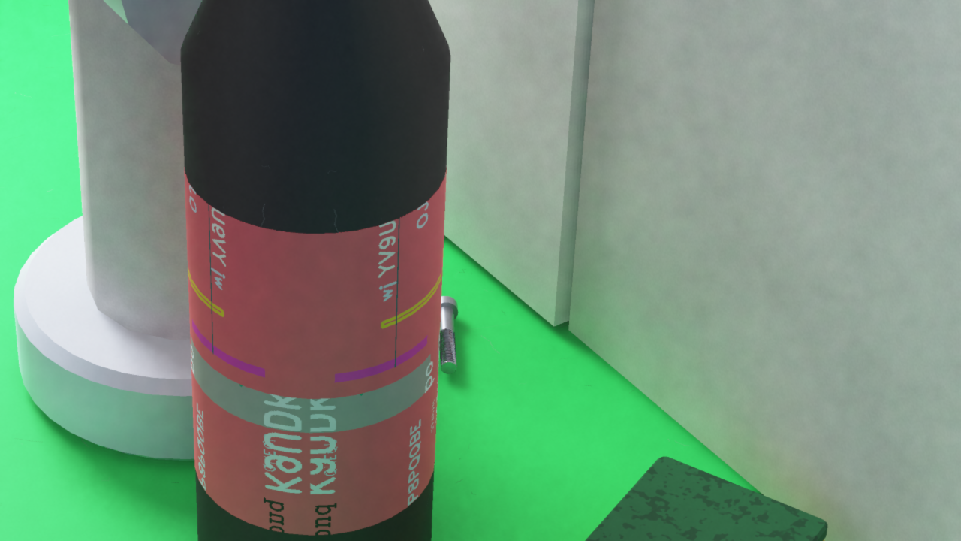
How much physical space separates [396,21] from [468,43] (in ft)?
0.74

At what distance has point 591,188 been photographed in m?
0.82

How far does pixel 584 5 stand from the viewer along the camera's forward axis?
780 millimetres

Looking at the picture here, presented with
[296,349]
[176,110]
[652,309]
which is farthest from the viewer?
[652,309]

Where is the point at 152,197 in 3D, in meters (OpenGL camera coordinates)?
(-0.108, 0.024, -0.754)

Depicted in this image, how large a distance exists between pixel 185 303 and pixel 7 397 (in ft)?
0.27

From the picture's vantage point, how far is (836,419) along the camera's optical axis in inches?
29.00

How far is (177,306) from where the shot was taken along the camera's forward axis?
2.552ft

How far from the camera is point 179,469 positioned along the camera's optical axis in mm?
783

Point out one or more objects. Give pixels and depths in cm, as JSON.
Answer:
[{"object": "bolt", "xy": [448, 335], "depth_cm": 84.2}]

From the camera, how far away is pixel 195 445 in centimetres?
71.4

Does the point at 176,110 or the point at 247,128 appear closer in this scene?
the point at 247,128

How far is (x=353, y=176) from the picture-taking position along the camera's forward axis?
628 mm

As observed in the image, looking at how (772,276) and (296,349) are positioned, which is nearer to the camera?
(296,349)

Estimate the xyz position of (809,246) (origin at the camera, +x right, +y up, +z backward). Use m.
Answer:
(0.103, 0.008, -0.722)

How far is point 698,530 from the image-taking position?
73.0 centimetres

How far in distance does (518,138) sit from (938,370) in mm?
207

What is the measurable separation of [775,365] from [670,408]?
0.07 metres
